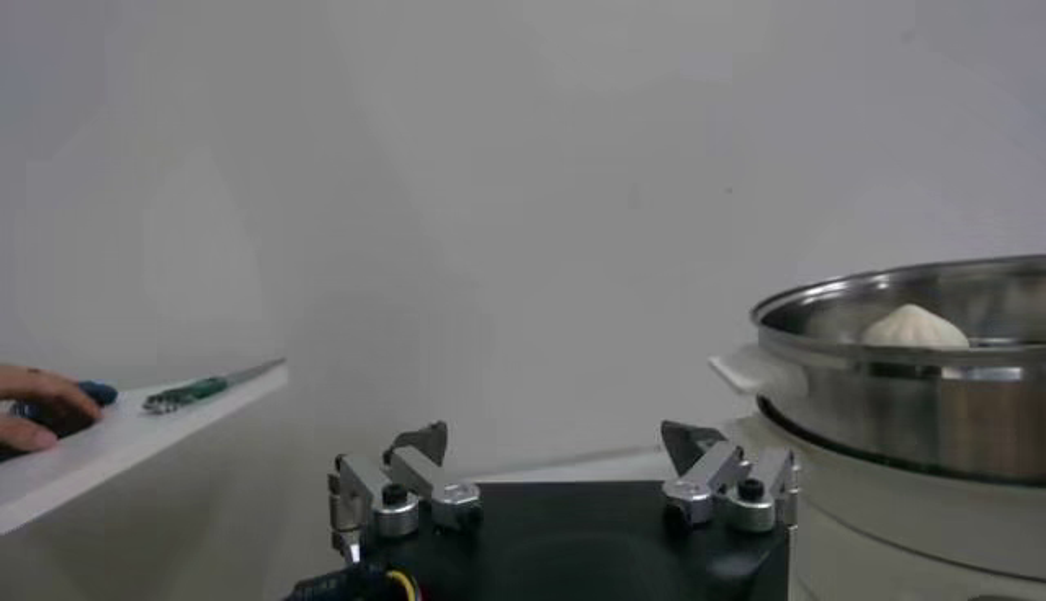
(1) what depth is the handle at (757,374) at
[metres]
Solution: 0.369 metres.
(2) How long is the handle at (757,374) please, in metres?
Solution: 0.072 metres.
